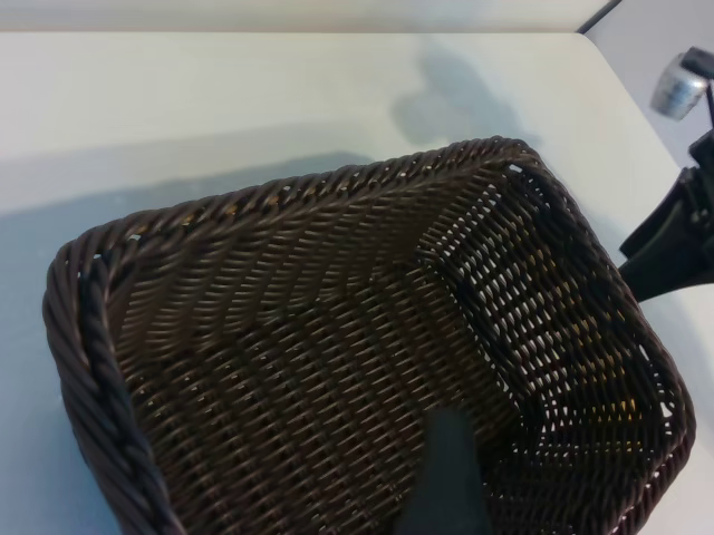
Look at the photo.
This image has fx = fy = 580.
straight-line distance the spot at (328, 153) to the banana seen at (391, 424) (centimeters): No banana visible
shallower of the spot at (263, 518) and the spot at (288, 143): spot at (263, 518)
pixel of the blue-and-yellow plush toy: Blue-and-yellow plush toy not found
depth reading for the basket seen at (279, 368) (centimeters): 24.5
